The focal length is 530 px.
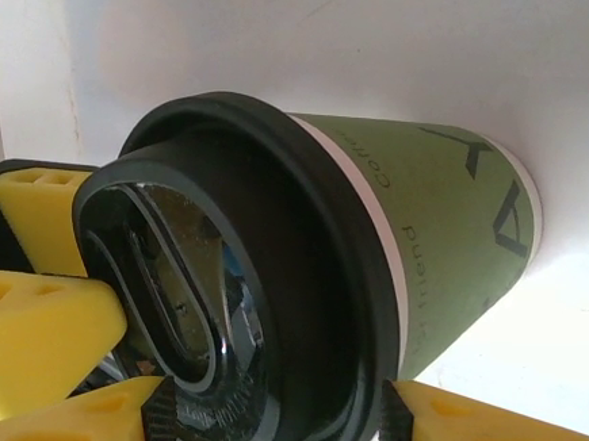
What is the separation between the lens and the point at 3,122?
549mm

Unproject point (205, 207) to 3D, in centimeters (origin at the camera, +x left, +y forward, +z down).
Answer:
(1.7, 9.8, -0.2)

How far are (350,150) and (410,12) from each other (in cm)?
10.9

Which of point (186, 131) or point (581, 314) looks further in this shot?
point (581, 314)

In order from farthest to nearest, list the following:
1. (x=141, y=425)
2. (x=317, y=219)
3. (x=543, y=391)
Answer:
(x=543, y=391), (x=317, y=219), (x=141, y=425)

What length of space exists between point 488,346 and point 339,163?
128 mm

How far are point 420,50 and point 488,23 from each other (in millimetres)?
26

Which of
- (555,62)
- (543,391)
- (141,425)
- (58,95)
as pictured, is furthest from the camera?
(58,95)

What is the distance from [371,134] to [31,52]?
1.425ft

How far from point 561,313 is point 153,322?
0.435 ft

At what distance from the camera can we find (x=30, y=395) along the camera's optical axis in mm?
114

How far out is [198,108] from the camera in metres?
0.11

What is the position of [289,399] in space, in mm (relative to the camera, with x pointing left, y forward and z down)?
(1, 97, 33)

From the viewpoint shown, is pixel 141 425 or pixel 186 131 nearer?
pixel 141 425

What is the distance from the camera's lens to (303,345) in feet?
0.32

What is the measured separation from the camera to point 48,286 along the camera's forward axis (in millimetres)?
122

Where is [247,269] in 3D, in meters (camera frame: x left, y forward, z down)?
(0.008, 0.094, 0.009)

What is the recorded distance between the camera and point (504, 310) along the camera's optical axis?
7.60 inches

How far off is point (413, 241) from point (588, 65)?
0.309 ft

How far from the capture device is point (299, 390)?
0.10 m

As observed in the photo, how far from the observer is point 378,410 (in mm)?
103

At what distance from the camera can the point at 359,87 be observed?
21.9 centimetres

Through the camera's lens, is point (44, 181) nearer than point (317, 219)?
No
